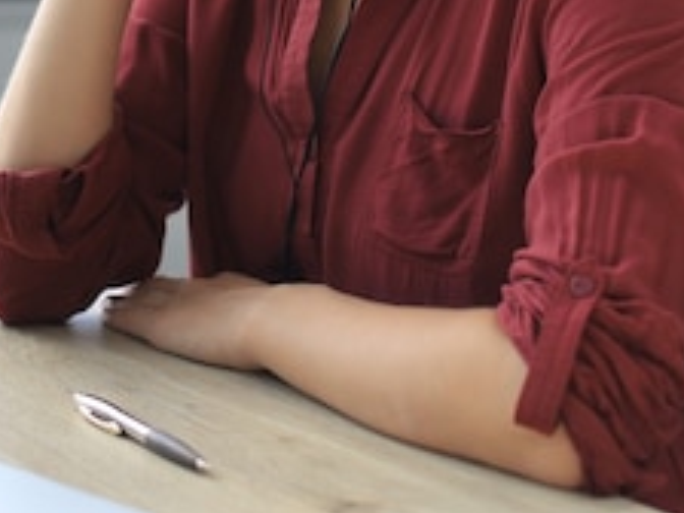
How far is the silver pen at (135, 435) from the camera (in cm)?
122.9
